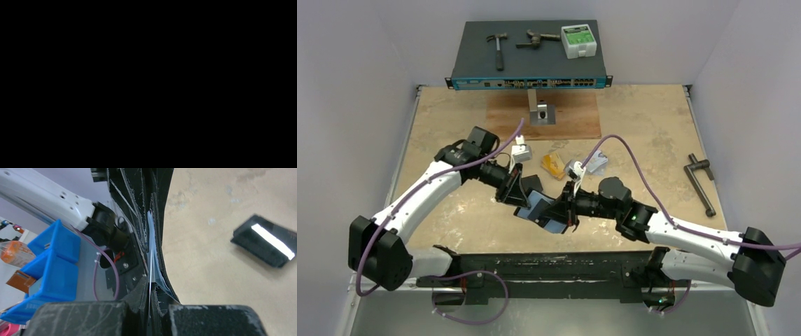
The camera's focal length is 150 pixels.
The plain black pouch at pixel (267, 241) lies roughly 23.0 centimetres from the fingertips.
